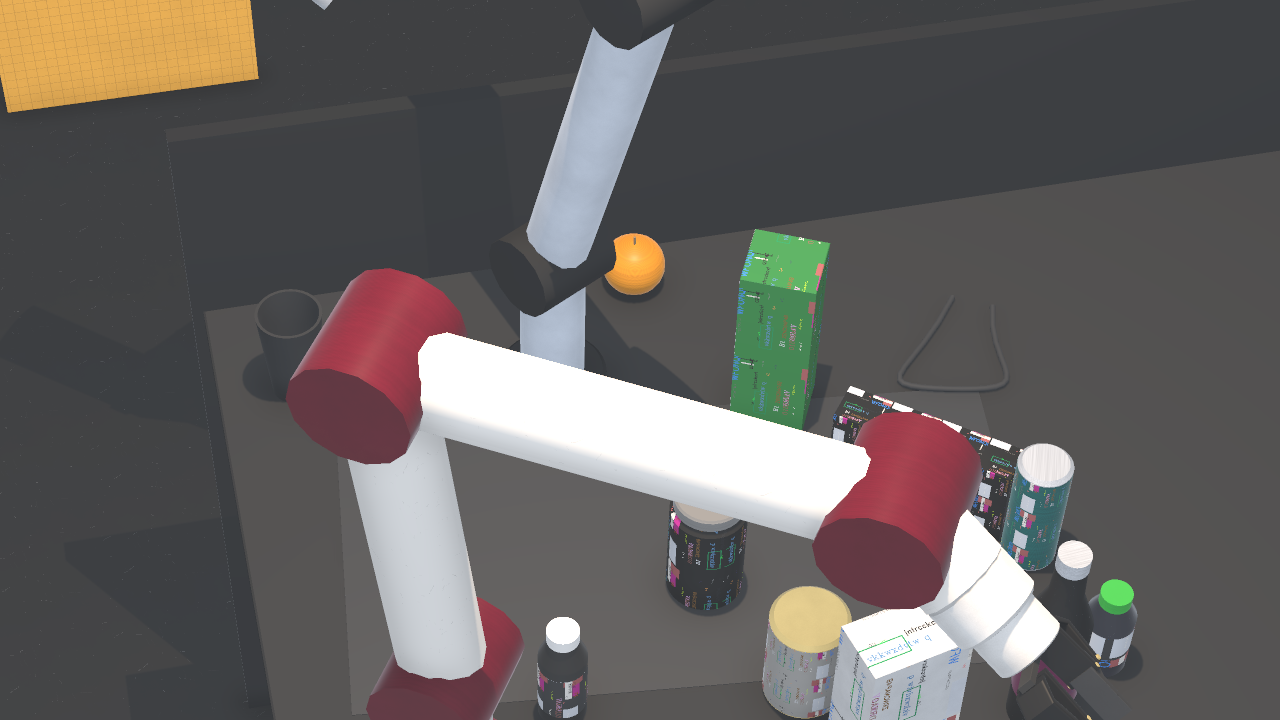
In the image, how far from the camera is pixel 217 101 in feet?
13.907

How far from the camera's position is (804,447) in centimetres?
195.5

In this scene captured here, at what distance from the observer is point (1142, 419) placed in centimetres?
270.0

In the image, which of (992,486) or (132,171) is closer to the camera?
(992,486)

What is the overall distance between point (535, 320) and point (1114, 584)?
23.80 inches

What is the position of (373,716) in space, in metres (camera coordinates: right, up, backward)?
(-0.223, -0.299, -2.241)

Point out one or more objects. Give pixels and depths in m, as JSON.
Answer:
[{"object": "bottle", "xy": [1113, 625], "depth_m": 2.431}]

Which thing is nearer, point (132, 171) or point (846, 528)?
point (846, 528)

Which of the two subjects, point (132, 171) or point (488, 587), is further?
point (132, 171)

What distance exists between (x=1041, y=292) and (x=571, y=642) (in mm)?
742

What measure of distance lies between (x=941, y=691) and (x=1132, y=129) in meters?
0.942

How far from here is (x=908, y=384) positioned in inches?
106.88

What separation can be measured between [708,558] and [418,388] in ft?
1.902

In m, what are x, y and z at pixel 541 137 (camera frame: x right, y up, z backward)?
(-0.105, 0.236, -2.837)

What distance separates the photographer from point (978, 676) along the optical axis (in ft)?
8.143

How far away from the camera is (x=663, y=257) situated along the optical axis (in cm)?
277.8

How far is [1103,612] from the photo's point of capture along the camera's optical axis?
2.431m

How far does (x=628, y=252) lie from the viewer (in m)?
2.757
